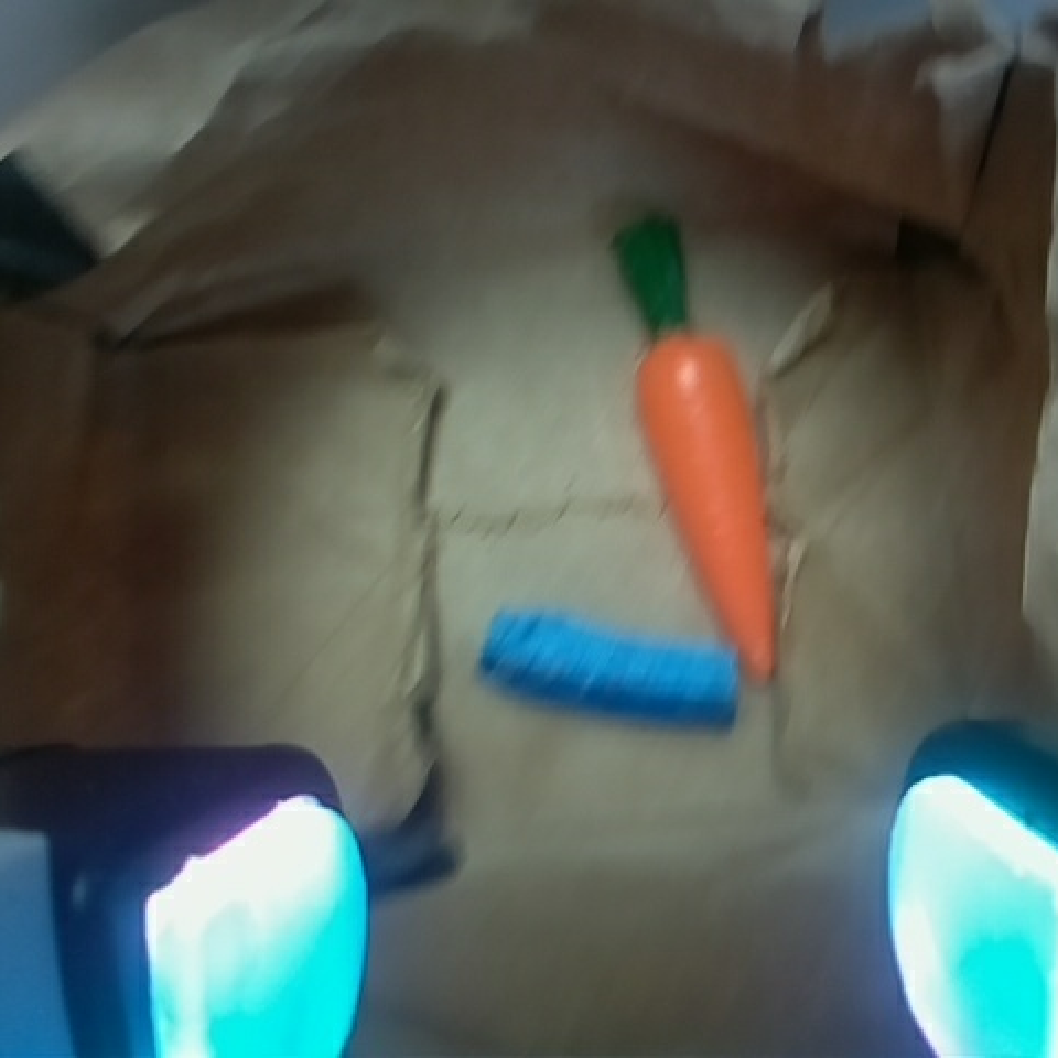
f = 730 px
Discarding the one that sits higher in the picture, which of the blue sponge or the carrot is kept?
The blue sponge.
If the picture were flipped upside down, would the blue sponge be below the carrot?
No.
